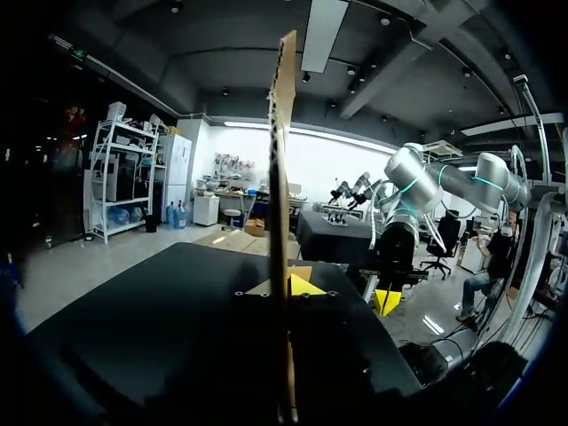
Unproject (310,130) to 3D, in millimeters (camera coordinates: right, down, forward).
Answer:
(643, -2065, 4627)

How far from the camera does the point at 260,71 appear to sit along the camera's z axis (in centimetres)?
301.9

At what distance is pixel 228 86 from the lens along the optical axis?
3.72 m

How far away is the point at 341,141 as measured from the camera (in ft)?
16.19

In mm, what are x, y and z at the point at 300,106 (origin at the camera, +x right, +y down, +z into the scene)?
(368, -2576, 4227)

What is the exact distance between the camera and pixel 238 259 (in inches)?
25.13

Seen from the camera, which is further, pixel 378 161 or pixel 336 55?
pixel 378 161

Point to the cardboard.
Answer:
[282,177]

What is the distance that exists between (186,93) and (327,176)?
14.137ft

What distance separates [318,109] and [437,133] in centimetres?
338.2

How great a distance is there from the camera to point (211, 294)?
0.40m

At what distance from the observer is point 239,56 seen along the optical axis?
2.46 metres

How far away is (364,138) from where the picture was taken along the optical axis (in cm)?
445.1

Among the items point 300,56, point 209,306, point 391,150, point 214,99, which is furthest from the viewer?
point 391,150

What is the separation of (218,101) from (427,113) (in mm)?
5267

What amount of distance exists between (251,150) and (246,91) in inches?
63.81

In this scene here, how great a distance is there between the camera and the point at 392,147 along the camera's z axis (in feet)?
14.73

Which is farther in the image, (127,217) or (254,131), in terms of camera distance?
(254,131)
